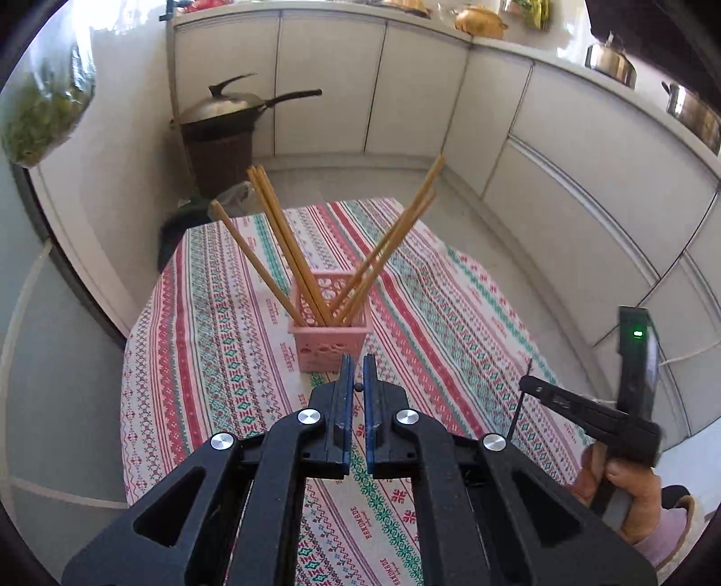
Prompt: From where this photo was taken, how far away is the spot at <447, 173> (cm)? A rough figure will do. Leave out the unit.
Response: 124

Prompt: Say the depth of the spot at <502, 373>. Measure in cm. A rough figure will do. Leave out the unit.
Response: 35

Prompt: Is it the spot at <251, 450> or the spot at <310, 142> that's farther from the camera?
Response: spot at <310, 142>

Prompt: Which is further off, the spot at <226, 257> or the spot at <486, 498>?
Response: spot at <226, 257>

Prompt: How far apart are the spot at <239, 506> and the spot at <310, 142> in real space, point to point (cm)? A rough figure will do. Leave out the unit.
Response: 122

Prompt: Depth estimate for the spot at <239, 506>, please. Measure in cm. A rough figure will do. Leave out the unit.
Response: 6

